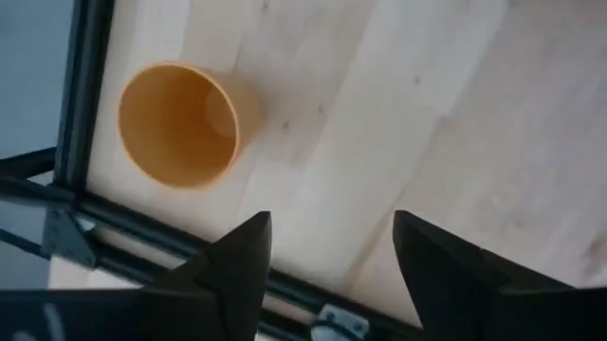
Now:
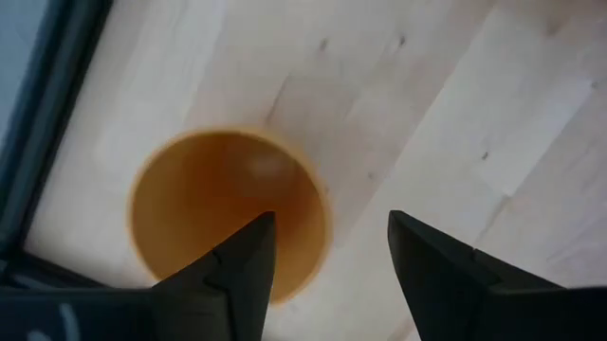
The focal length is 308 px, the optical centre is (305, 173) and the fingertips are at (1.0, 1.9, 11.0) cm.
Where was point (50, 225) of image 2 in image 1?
[99, 169]
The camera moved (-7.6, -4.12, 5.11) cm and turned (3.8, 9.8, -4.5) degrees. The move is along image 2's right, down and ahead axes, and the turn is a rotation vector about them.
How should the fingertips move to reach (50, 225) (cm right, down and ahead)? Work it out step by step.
Same point in image 1: (99, 169)
Lens distortion: small
Without the rotation = (99, 169) rotated by (-3.8, -9.8, 4.5) degrees = (12, 170)
Parallax in y = 170 - 225 = -55 px
Pixels from centre = 170 - 173 = -3 px
Depth = (focal length · move down - pixels from centre · move ahead) / parallax = (308 · (-4.12) - (-3) · 5.11) / (-55) = (-1268.96 - (-15.33)) / (-55) = -1253.63 / (-55) = 22.8 cm
Right of the camera ≈ -19.2 cm
Down from the camera ≈ 3.9 cm
Offset = (right, down, depth) - fingertips = (-19.2, 3.9, 22.8) - (1.0, 1.9, 11.0) = (-20.2, 2.0, 11.8) cm
Between the fingers? no
